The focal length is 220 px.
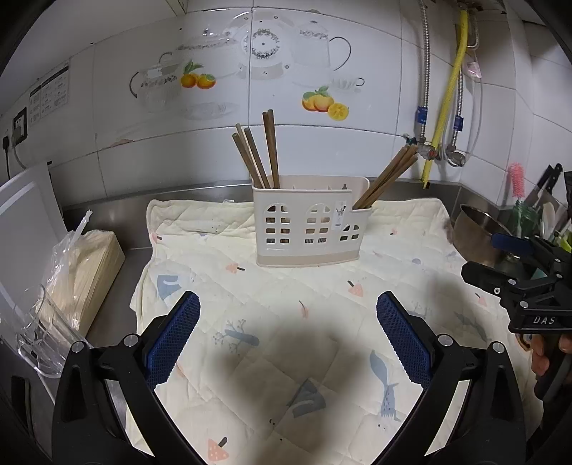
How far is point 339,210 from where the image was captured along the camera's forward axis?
33.0 cm

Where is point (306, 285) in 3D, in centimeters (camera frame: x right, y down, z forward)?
(2.9, 8.6, 34.3)

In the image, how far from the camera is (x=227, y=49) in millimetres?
279

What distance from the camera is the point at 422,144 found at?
406 millimetres

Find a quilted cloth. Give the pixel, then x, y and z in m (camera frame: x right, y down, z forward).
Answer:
(286, 322), at (-0.002, 0.123, 0.280)

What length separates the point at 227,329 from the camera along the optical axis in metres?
0.262

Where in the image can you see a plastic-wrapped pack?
(85, 264)

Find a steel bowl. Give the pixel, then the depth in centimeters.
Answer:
(475,233), 35.1 centimeters

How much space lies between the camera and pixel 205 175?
1.307 ft

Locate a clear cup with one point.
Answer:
[39, 336]

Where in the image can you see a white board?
(25,214)

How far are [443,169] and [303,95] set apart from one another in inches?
18.09

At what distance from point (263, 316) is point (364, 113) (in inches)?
16.78

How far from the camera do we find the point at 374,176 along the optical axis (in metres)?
0.479

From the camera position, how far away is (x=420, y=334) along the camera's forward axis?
0.069m

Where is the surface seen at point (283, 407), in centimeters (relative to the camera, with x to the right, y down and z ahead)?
(-0.5, 18.6, 17.7)

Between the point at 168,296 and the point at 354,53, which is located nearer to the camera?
the point at 168,296

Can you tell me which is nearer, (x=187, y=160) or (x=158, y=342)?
(x=158, y=342)

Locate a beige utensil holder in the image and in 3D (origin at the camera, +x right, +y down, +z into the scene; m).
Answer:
(307,223), at (0.030, -0.012, 0.335)

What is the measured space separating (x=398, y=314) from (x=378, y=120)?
17.81 inches

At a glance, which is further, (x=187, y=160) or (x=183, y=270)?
(x=187, y=160)

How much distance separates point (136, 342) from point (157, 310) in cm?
25.7

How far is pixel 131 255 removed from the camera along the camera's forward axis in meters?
0.386
